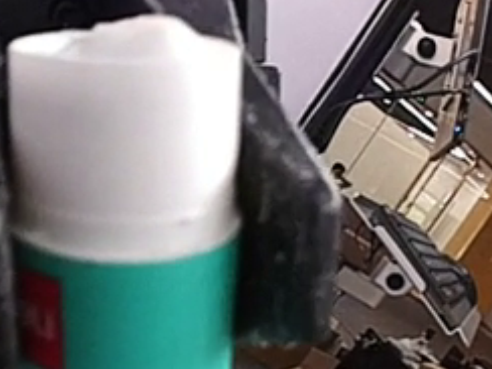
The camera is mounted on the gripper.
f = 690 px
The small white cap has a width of 2.0 cm.
